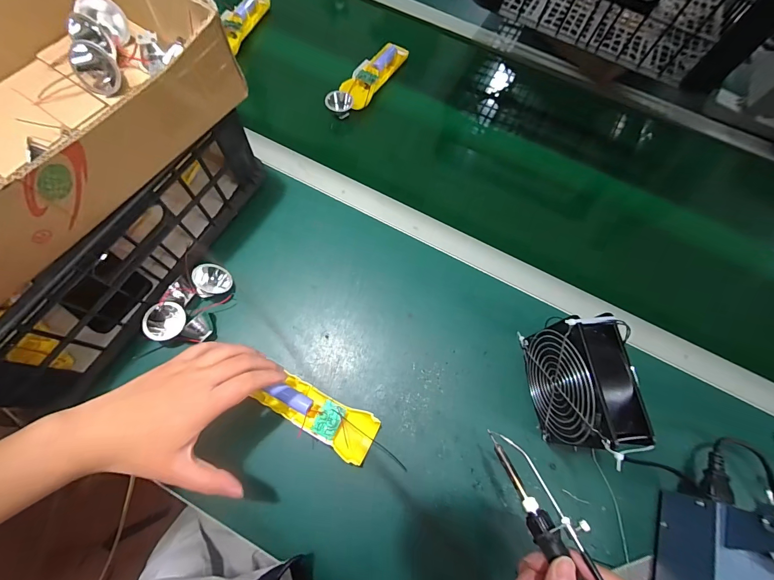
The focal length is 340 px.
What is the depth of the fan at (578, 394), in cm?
36.1
